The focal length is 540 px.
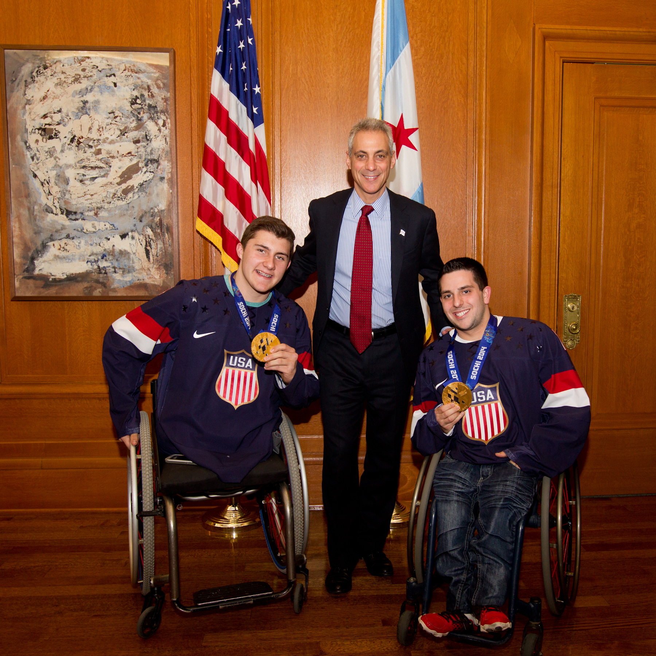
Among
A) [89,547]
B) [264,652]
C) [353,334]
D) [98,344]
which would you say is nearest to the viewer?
[264,652]

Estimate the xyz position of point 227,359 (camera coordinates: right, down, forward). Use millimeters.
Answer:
(-417, 129, 2229)

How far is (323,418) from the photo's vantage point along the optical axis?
245cm

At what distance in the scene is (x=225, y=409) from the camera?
2199mm

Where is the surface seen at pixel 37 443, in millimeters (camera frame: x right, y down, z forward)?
(-1789, 712, 3318)

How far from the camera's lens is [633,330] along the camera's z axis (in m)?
3.58

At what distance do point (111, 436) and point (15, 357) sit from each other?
76cm

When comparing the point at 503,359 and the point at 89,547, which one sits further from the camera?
the point at 89,547

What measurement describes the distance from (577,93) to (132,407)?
3243 millimetres

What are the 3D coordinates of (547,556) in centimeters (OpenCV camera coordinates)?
(75, 78, 185)

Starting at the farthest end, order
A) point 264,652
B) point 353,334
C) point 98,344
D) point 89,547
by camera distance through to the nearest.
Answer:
1. point 98,344
2. point 89,547
3. point 353,334
4. point 264,652

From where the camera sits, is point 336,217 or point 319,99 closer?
point 336,217

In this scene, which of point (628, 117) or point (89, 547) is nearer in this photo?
point (89, 547)

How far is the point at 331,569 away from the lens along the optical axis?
8.02 feet

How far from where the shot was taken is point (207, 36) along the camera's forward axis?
3.21m

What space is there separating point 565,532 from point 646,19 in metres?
3.21

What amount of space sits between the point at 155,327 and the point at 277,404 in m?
0.60

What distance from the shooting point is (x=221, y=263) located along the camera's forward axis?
3359mm

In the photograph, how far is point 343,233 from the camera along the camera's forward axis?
2.45m

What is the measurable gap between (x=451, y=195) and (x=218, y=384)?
2.01m

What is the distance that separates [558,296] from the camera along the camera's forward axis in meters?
3.52

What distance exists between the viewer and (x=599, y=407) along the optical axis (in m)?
3.60

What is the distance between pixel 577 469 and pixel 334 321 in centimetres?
115
